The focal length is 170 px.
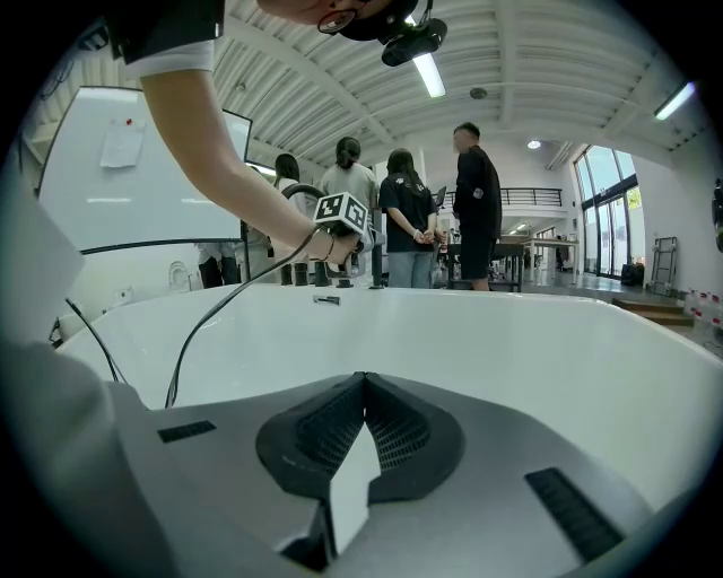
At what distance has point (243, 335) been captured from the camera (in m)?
0.723

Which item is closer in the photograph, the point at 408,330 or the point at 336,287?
the point at 408,330

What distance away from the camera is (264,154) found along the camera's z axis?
2225mm

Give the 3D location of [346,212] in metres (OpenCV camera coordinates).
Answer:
(-0.033, -0.139, 0.277)

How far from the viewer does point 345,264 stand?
341 millimetres

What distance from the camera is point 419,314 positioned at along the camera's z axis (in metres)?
0.386

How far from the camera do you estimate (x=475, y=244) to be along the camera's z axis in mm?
1035

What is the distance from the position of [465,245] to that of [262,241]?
5.142 feet

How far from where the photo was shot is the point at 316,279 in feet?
1.787

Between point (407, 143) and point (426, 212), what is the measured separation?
228.2 centimetres

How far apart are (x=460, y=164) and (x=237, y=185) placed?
129.5cm

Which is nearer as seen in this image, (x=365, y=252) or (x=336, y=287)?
(x=365, y=252)

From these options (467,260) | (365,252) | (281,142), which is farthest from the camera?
(281,142)

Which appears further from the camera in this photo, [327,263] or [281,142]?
[281,142]

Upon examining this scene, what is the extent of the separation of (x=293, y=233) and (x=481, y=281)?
1.268m

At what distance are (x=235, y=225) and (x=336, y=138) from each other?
2.646 metres

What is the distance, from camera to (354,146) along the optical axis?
0.951 m

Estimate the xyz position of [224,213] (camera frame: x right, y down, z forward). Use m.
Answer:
(-0.805, -0.451, 0.753)

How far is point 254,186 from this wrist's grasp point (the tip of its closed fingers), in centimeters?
26.8

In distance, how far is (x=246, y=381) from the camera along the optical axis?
702 mm

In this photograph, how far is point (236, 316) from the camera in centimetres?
75.0

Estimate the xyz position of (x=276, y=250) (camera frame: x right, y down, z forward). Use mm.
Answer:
(-669, -321, 1169)

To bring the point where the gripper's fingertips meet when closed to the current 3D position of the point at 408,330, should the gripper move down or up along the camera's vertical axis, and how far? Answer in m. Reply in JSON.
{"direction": "down", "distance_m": 0.038}

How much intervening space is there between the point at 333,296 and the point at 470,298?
35.5cm

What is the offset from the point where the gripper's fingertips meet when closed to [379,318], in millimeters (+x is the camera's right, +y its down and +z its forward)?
(42, 15, 328)

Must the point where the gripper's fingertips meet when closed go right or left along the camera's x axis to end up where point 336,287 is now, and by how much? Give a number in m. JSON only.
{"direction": "left", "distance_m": 0.081}

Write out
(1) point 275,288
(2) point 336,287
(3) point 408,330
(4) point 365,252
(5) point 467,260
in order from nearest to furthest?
(4) point 365,252 < (3) point 408,330 < (2) point 336,287 < (1) point 275,288 < (5) point 467,260
